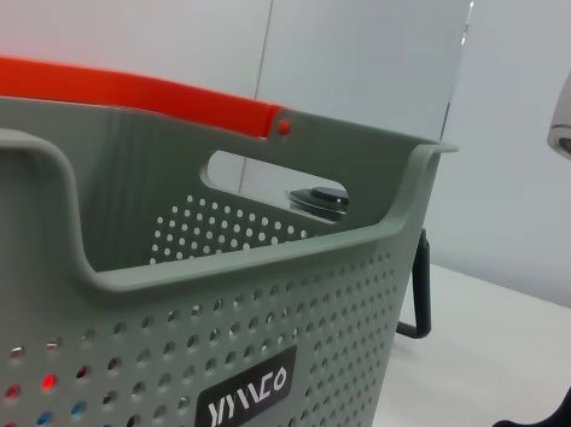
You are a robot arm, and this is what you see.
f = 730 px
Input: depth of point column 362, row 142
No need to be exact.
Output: 43 centimeters.
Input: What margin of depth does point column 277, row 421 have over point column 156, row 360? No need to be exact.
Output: 7 centimeters.
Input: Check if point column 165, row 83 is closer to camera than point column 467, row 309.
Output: Yes.
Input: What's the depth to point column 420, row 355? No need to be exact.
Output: 63 centimeters.
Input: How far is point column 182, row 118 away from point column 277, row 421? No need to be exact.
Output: 26 centimeters.
